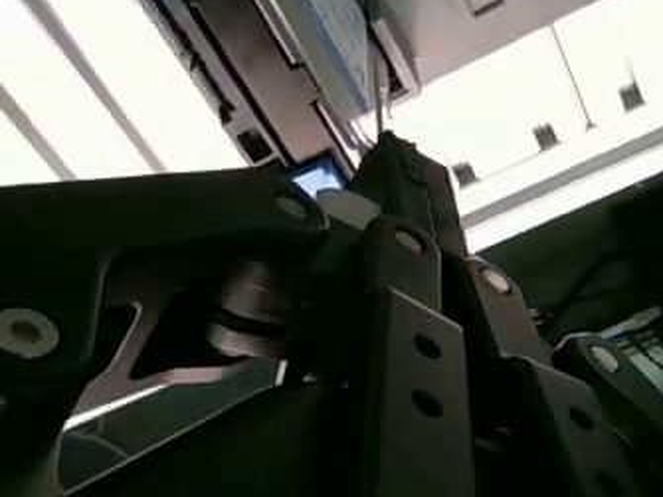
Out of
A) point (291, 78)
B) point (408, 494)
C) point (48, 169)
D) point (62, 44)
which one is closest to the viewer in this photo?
point (408, 494)

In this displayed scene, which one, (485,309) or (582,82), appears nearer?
(485,309)

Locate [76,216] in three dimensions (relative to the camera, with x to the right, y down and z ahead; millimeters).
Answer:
(-30, -4, 94)

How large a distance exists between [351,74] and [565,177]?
0.607 feet

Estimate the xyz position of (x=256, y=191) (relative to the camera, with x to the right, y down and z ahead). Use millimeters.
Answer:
(-11, -8, 116)

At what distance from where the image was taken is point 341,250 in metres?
0.123

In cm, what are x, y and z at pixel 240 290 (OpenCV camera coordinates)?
(-1.3, 0.6, 11.1)

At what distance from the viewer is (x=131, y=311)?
0.101 m

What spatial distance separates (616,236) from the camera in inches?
51.84

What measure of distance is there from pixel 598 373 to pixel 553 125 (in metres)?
0.248

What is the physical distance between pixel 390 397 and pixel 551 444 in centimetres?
2.1

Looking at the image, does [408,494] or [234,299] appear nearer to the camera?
[408,494]

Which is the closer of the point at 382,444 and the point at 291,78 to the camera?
the point at 382,444

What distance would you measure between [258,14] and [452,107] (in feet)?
0.627

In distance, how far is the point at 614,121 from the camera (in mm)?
344

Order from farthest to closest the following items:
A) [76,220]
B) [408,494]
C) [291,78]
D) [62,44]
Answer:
[62,44] → [291,78] → [76,220] → [408,494]

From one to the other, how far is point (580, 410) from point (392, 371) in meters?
0.027

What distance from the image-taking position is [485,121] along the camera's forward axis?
344mm

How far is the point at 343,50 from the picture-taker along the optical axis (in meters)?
0.210

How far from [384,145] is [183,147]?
8.17 inches

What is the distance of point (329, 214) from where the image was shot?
5.19 inches

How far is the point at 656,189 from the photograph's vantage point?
1303 mm

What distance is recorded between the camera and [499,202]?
14.48 inches
